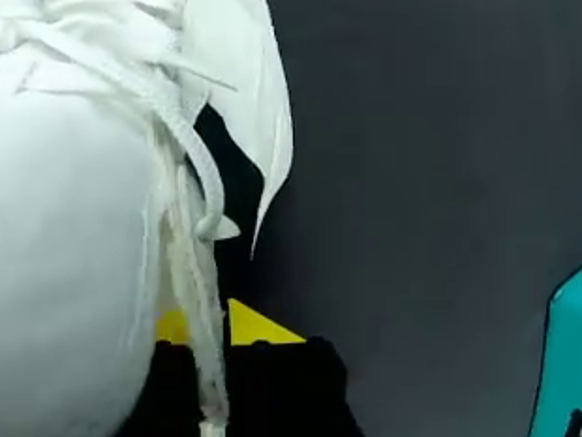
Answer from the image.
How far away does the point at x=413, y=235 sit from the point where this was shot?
Approximately 21.7 cm
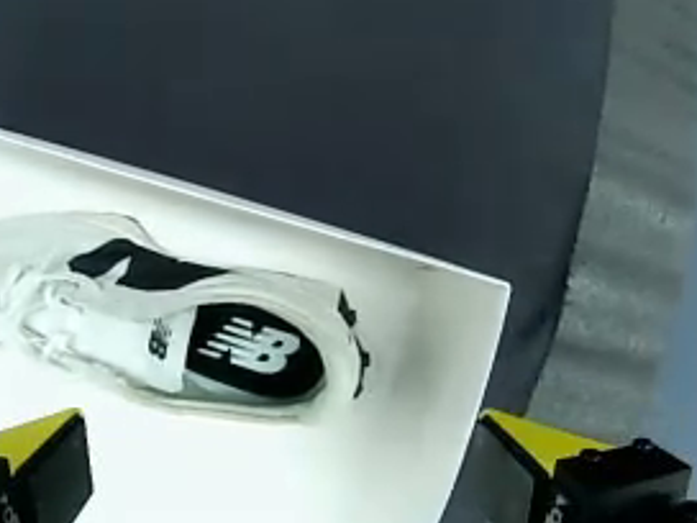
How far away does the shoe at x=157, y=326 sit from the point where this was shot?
Approximately 27.8 cm
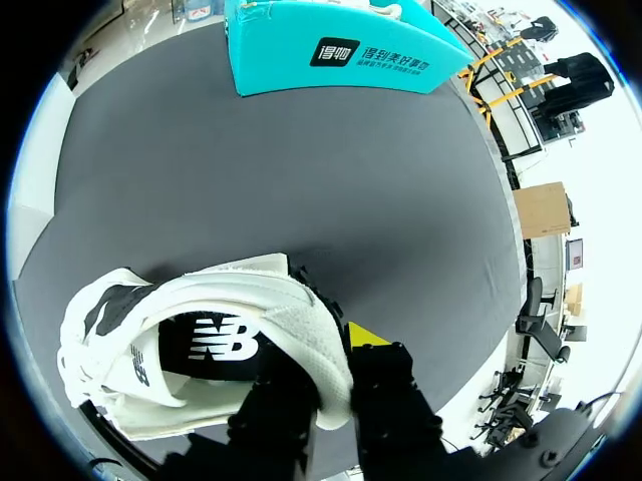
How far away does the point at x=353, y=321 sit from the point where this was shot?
Approximately 26.4 cm
